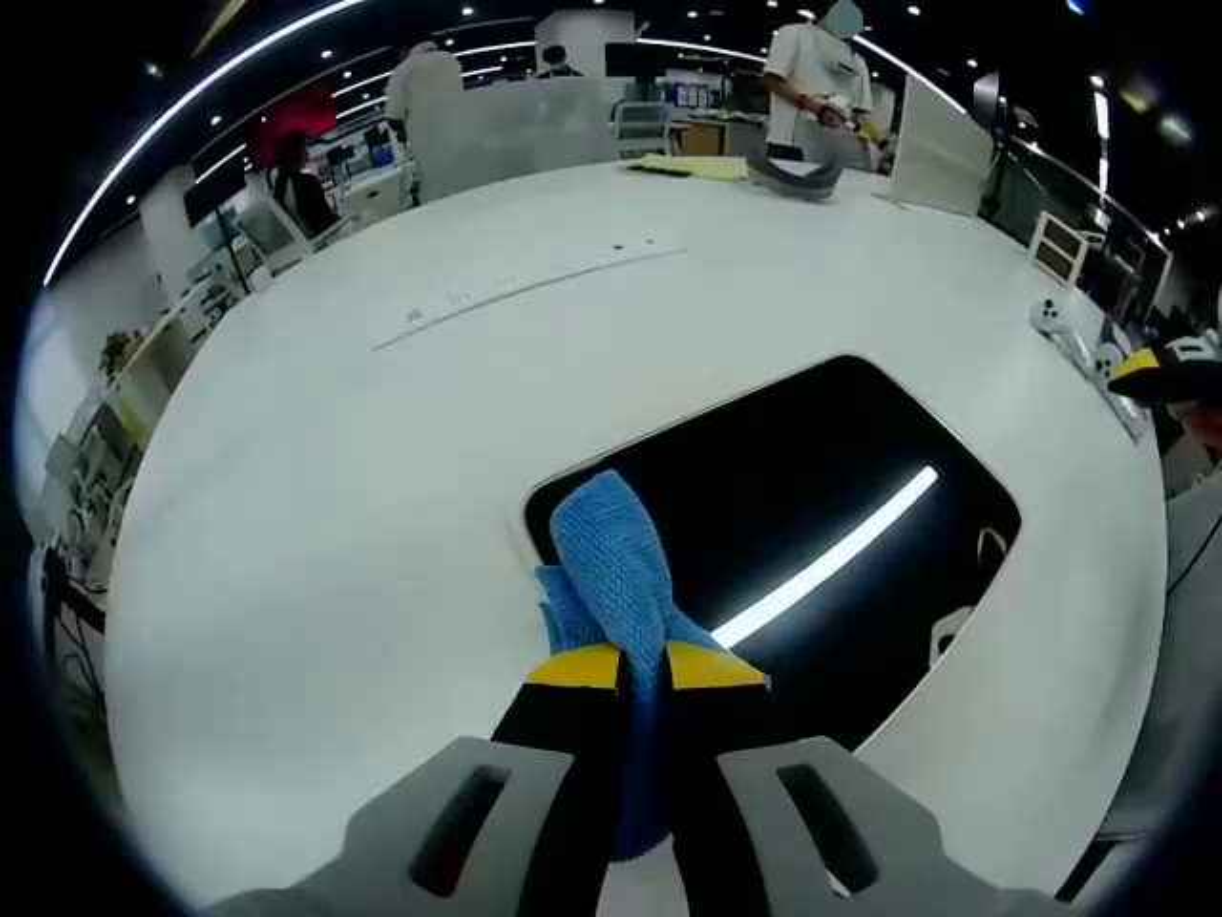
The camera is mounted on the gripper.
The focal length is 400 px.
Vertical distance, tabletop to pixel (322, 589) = 0.0 cm
